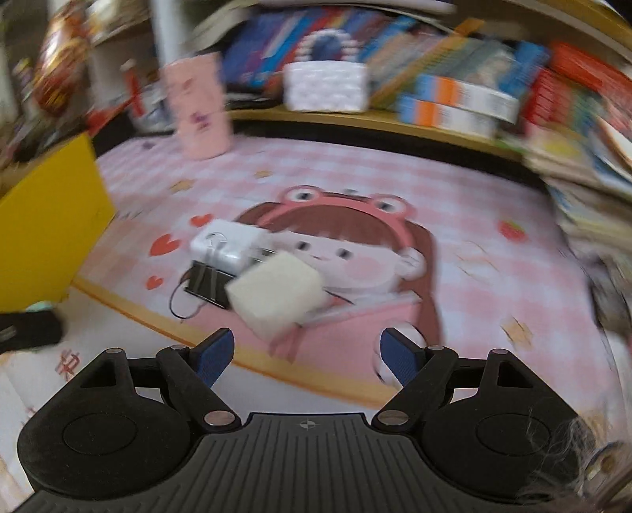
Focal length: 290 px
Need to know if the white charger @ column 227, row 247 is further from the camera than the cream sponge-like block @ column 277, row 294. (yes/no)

yes

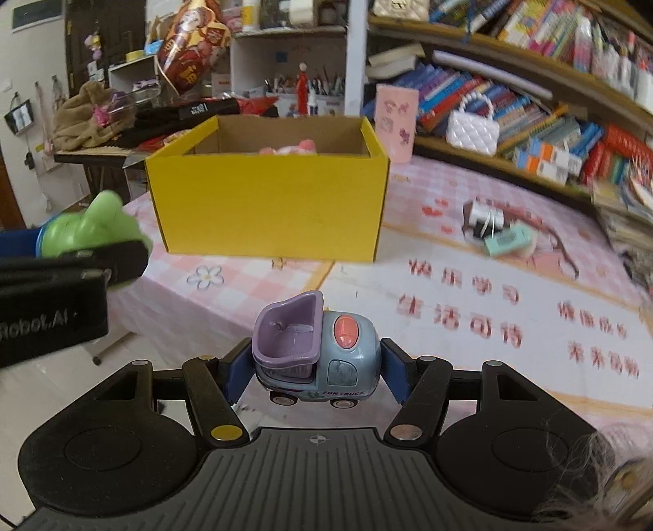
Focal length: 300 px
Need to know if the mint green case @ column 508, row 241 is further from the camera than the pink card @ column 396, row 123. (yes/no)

no

